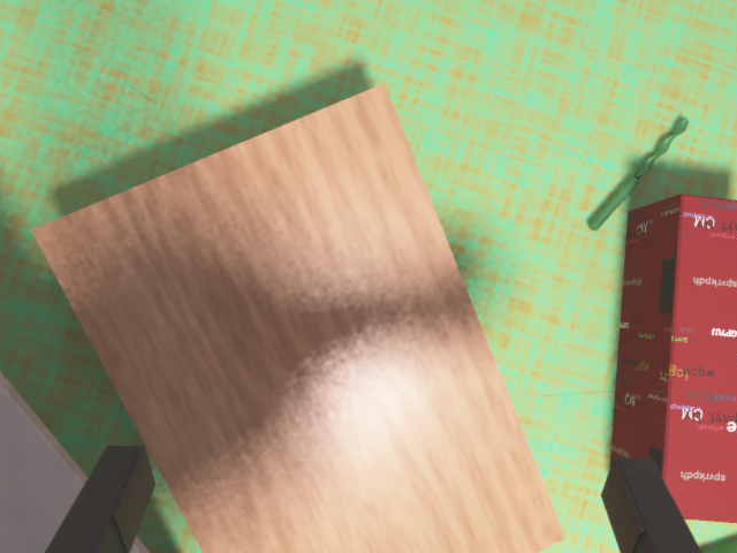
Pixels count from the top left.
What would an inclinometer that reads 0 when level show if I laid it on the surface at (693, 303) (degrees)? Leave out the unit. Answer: 0
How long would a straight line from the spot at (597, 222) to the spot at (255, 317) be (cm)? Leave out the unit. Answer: 14.5
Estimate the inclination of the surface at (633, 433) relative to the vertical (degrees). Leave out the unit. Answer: 0
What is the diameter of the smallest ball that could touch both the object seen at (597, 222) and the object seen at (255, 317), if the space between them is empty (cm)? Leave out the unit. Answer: 6.3
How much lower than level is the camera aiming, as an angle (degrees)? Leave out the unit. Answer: 85
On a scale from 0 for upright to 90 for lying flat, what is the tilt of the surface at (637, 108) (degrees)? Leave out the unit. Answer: 90
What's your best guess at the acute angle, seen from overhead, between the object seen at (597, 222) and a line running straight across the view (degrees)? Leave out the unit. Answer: 47
